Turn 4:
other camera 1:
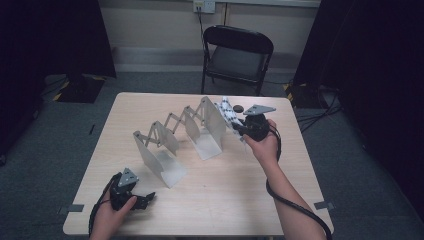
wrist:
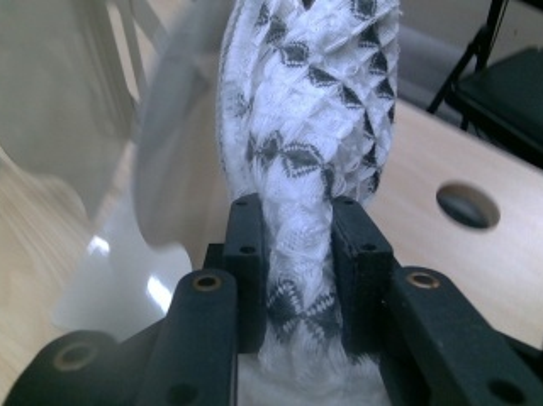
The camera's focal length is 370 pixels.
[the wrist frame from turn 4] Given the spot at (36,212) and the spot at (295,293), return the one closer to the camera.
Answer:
spot at (295,293)
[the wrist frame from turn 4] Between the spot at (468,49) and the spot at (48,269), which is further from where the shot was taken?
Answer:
spot at (468,49)
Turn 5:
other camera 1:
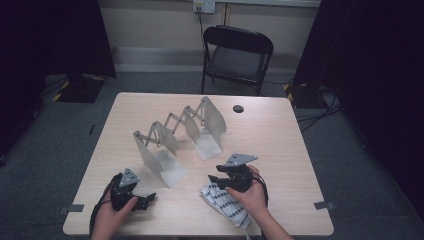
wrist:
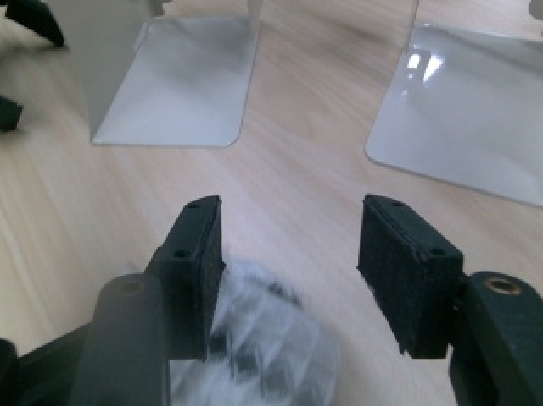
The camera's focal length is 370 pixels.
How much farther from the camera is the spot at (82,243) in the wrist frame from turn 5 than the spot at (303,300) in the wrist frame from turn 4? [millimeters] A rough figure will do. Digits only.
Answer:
90
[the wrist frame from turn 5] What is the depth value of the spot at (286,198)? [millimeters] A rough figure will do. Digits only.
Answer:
179
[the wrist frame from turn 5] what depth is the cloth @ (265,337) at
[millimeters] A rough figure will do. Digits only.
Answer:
140
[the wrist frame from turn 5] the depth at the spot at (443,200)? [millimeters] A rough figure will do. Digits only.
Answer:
174
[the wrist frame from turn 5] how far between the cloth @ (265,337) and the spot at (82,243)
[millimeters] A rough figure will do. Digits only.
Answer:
99
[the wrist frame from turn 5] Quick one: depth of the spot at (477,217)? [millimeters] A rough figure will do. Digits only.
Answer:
168
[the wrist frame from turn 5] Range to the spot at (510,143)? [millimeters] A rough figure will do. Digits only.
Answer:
191
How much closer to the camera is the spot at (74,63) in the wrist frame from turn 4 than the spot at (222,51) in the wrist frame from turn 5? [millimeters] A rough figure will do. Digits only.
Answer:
66
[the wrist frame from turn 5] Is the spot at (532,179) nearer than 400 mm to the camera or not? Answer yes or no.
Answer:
yes
